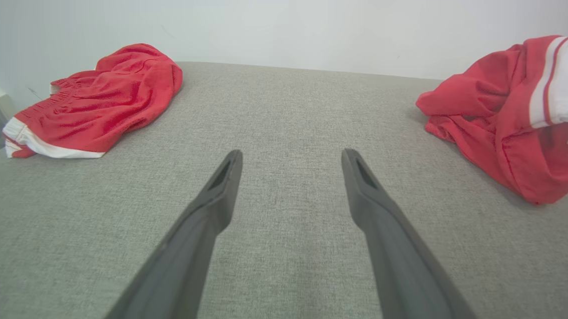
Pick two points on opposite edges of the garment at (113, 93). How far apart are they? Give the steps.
True size ≈ 23.5 cm
Endpoints: (22, 157), (167, 56)
Apparent size = √((167 - 22)² + (157 - 56)²) = 177 px
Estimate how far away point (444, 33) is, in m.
0.580
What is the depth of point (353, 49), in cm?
61.2
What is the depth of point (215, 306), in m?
0.152
